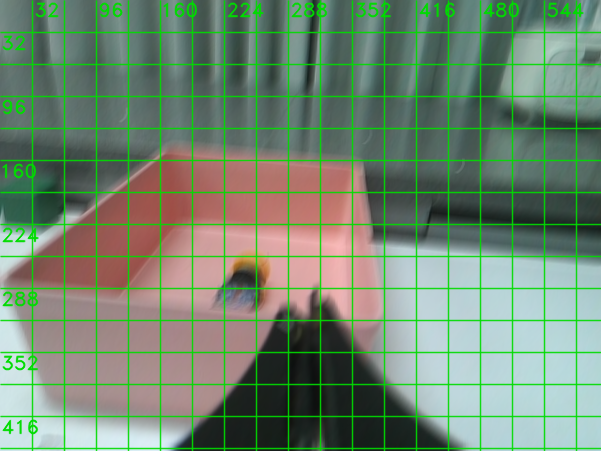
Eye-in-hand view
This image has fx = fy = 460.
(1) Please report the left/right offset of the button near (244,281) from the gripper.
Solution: 0.054 meters left
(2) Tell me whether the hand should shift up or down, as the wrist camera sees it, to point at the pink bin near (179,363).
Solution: down
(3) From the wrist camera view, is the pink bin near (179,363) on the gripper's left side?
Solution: yes
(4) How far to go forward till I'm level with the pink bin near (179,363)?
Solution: 0.150 meters
